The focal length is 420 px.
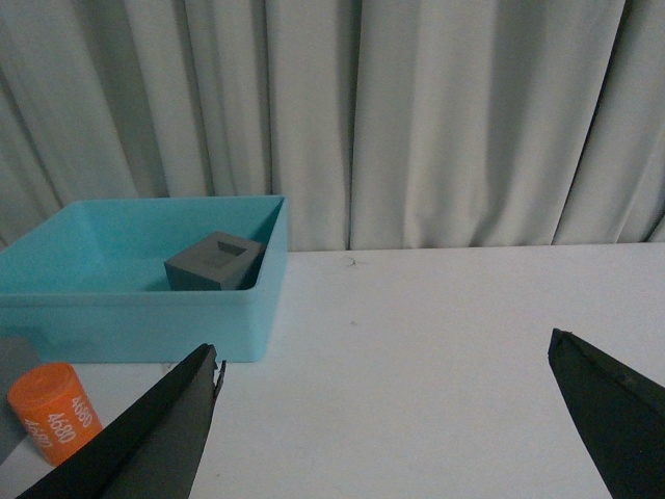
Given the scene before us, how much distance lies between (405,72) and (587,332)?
14.75 inches

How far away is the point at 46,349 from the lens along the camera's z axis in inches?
17.44

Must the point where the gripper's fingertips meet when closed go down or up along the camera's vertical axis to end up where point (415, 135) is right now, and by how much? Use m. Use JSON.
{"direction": "up", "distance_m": 0.178}

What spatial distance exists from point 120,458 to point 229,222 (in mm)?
556

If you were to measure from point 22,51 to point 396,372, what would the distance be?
1.867 ft

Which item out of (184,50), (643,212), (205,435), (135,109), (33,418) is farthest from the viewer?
(643,212)

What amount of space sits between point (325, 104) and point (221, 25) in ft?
0.492

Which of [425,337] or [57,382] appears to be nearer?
[57,382]

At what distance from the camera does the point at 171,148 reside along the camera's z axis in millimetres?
558

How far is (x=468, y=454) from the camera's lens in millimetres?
354

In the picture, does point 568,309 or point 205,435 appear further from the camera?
point 568,309

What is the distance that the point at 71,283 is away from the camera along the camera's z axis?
1.876ft

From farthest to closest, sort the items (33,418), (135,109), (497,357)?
(135,109), (497,357), (33,418)

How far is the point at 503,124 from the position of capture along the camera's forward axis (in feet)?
1.797

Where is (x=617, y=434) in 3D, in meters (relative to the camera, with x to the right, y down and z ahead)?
(0.055, 0.035, 0.080)

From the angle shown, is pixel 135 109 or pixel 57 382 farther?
pixel 135 109

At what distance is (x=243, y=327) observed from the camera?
0.417 metres

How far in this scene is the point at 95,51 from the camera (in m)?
0.507

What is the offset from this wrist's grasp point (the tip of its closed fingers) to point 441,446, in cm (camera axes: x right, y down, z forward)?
(8.7, 14.6, 26.1)

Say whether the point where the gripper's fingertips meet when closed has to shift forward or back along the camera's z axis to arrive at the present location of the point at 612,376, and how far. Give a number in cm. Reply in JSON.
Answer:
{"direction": "back", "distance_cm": 2.0}

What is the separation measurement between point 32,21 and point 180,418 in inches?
22.98

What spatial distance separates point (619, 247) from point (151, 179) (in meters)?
0.721

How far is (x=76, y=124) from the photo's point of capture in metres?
0.538

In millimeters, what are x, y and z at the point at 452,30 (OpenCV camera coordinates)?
(140, -263, 482)

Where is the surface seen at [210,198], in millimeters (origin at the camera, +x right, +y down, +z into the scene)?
(-173, -80, 585)

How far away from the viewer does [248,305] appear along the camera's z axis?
39.9 cm

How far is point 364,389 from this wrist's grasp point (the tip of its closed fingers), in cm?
33.8
